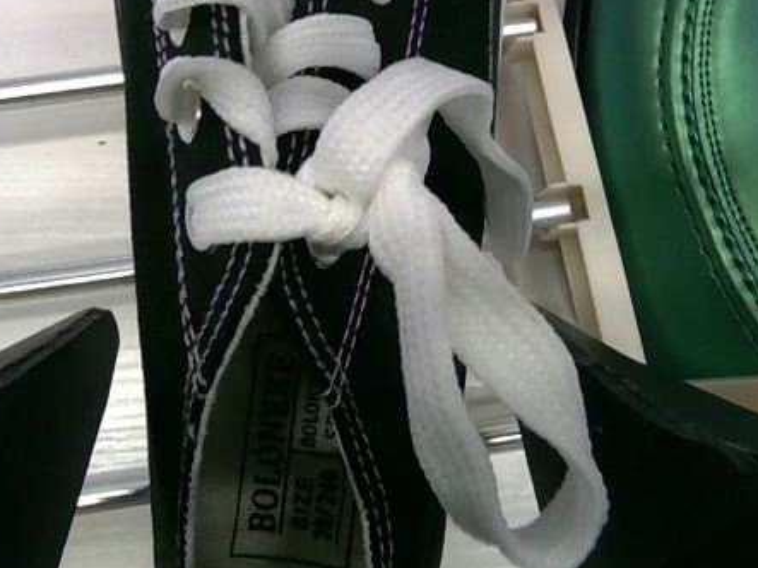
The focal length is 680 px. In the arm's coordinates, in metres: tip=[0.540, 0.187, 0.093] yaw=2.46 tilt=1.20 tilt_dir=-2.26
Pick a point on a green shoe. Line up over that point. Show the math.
Green shoe: pixel (705, 110)
Spot straight below the gripper: (308, 321)
Gap right in the image ≈ 0.102 m
Gap up in the image ≈ 0.055 m
Image right, in the arm's axes = (cos(yaw), sin(yaw)) = (cos(2.46), sin(2.46)) = (-0.777, 0.630)
Image up, in the arm's axes = (-sin(yaw), cos(yaw)) = (-0.630, -0.777)
Move = gap right × image right + gap up × image up = 0.102 × (-0.777, 0.630) + 0.055 × (-0.630, -0.777) = (-0.114, 0.022) m
Goal = tip + move = (0.540, 0.187) + (-0.114, 0.022) = (0.426, 0.209) m
Length of the move = √((-0.114)² + 0.022²) = 0.116 m
Lined up already (within 0.02 m)? 0.116 ≥ 0.02, so no
